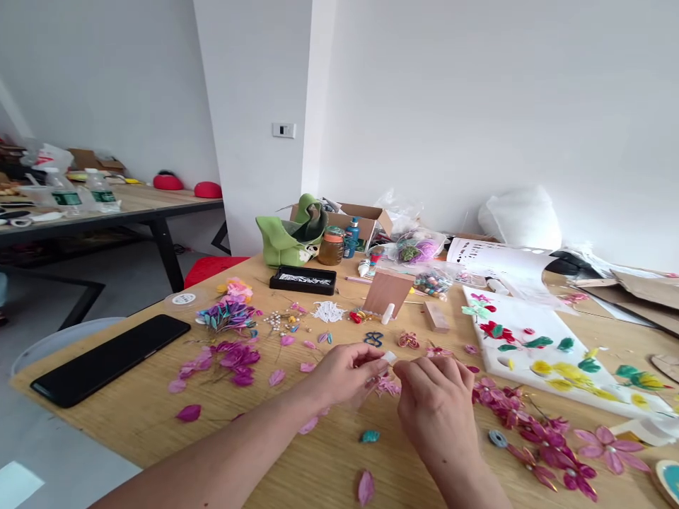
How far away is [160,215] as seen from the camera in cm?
107.2

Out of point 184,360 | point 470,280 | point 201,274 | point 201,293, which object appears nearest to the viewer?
point 184,360

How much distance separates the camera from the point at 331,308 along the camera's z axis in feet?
1.655

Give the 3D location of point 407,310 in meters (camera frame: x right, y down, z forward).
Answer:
(0.161, 0.178, 0.529)

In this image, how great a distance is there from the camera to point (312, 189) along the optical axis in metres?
1.247

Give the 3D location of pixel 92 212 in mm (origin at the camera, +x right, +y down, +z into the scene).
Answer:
(-1014, -228, 898)

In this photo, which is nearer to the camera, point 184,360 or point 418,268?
point 184,360

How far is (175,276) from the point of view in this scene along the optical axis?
4.296 ft

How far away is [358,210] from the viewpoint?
88.8cm

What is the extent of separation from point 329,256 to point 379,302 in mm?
282

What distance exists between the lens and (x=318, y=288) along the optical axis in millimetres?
581

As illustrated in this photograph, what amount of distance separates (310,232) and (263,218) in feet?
0.750

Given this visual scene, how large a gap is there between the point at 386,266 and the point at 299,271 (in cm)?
30.2

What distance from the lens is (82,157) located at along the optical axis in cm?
145.7

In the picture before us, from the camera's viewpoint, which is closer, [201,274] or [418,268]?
[418,268]

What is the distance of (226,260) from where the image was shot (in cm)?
121.2

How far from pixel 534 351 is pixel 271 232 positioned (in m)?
0.634

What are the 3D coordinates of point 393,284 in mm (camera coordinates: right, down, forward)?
(106, 76, 433)

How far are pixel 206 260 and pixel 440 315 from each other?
114.5cm

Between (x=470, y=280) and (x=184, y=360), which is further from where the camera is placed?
(x=470, y=280)

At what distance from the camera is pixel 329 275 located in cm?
62.0

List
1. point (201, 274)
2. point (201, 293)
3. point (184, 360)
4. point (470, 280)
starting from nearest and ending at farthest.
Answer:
point (184, 360) → point (201, 293) → point (470, 280) → point (201, 274)

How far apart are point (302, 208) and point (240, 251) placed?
1219mm
